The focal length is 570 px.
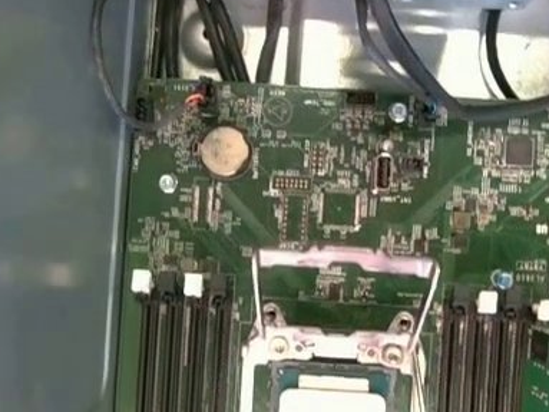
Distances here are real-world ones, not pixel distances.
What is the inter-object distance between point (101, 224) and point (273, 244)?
0.07 m

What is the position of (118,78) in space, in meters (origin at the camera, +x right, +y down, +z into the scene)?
(-0.061, -0.050, 0.231)

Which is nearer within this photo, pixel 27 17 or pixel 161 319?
pixel 27 17

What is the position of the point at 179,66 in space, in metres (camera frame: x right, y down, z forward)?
(-0.042, -0.063, 0.262)

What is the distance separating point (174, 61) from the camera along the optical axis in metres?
0.26

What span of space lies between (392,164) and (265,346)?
89 millimetres

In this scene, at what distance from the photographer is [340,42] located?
0.833 ft

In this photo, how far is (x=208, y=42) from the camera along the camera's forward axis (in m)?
0.26

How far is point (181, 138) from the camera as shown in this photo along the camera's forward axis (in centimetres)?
24.4

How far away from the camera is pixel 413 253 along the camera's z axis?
0.777 feet

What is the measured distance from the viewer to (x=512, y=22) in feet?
0.81

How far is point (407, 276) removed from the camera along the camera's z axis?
0.24m

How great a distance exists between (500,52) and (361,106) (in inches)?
2.80

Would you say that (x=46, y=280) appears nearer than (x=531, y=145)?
Yes

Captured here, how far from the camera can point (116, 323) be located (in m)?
0.24

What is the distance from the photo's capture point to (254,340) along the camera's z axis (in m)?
0.23

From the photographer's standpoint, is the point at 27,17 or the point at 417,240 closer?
the point at 27,17

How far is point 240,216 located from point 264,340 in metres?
0.05

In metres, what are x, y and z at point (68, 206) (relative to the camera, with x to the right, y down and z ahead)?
(-0.068, 0.000, 0.195)

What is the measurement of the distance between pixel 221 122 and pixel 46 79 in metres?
0.08

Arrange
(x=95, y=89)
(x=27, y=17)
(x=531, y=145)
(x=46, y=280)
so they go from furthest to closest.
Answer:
1. (x=531, y=145)
2. (x=95, y=89)
3. (x=46, y=280)
4. (x=27, y=17)

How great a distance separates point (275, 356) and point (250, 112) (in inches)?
3.99

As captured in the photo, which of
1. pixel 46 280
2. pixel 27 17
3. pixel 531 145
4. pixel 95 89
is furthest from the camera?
pixel 531 145
